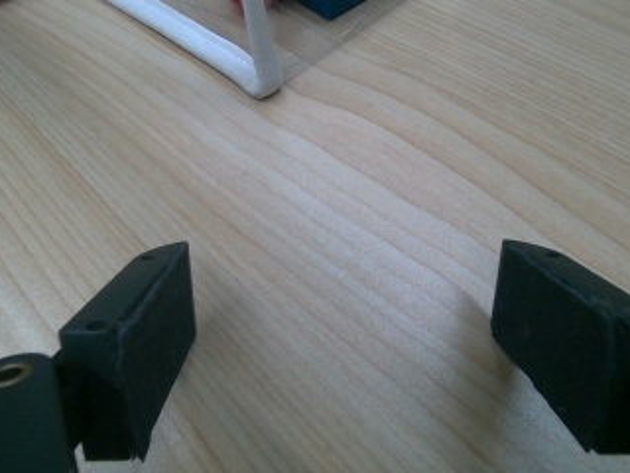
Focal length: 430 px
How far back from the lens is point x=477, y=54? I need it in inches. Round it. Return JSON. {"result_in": 6}
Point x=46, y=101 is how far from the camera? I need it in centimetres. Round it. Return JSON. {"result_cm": 14}
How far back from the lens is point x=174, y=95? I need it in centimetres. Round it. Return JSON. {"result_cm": 14}
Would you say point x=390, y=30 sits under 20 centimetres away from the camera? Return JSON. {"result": true}
